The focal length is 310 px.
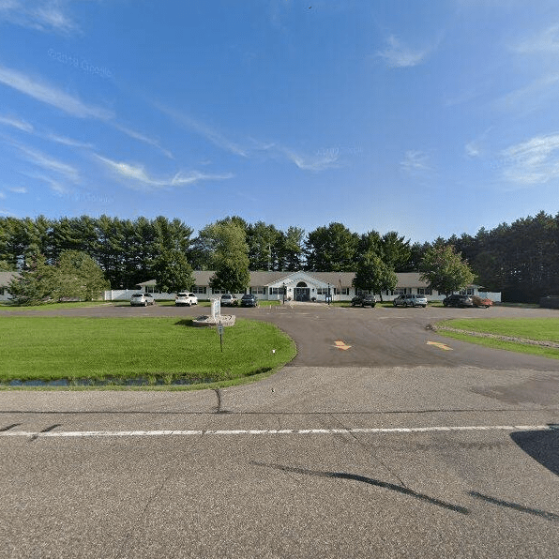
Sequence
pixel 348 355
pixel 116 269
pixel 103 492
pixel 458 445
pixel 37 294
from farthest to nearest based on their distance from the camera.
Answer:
1. pixel 116 269
2. pixel 37 294
3. pixel 348 355
4. pixel 458 445
5. pixel 103 492

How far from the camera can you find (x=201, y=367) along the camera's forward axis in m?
9.96

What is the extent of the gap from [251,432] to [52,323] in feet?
67.3

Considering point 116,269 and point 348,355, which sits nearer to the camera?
point 348,355

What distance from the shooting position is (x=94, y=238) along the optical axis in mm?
72641

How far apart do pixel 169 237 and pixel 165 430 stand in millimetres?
71984

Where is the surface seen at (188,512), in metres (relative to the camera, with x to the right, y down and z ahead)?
(-0.92, 2.35, 3.04)

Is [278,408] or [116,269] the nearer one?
[278,408]

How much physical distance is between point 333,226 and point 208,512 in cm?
7634

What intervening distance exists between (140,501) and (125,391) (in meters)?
4.30

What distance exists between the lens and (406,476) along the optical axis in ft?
12.2

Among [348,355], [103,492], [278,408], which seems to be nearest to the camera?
[103,492]

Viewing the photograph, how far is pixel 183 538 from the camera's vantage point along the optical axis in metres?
2.71

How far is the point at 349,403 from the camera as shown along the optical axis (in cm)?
629

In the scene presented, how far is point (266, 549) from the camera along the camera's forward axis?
2597 mm

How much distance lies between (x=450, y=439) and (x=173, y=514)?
4.15 m

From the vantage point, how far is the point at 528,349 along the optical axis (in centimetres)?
1261

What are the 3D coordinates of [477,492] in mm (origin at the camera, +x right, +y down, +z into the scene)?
(2256, 2429, 3423)

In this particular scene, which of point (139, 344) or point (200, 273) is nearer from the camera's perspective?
point (139, 344)

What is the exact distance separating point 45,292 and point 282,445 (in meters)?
47.5

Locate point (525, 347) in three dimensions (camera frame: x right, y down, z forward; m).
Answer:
(10.57, 2.93, 13.02)

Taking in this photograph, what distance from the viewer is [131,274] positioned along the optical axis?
69.7 m

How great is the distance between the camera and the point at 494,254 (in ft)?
224
